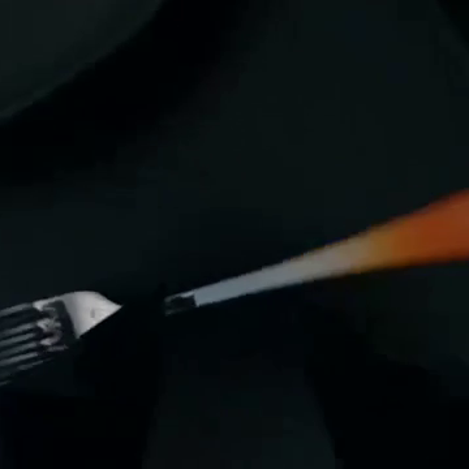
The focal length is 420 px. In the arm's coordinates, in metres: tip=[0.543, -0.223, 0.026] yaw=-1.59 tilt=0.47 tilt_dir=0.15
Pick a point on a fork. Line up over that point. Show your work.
Fork: pixel (304, 274)
Where the gripper would land: (242, 309)
Error right in the picture ≈ 0.018 m
Error up in the picture ≈ 0.010 m
Picture right, in the arm's axes = (cos(yaw), sin(yaw)) = (cos(-1.59), sin(-1.59)) = (-0.019, -1.000)
Picture up, in the arm's axes = (-sin(yaw), cos(yaw)) = (1.000, -0.019)
Move = error right · picture right + error up · picture up = 0.018 · (-0.019, -1.000) + 0.010 · (1.000, -0.019) = (0.010, -0.018) m
New position = tip + move = (0.543, -0.223) + (0.010, -0.018) = (0.553, -0.241) m
Length of the move = √(0.010² + (-0.018)²) = 0.021 m
Already lined up (within 0.02 m)? 0.021 ≥ 0.02, so no
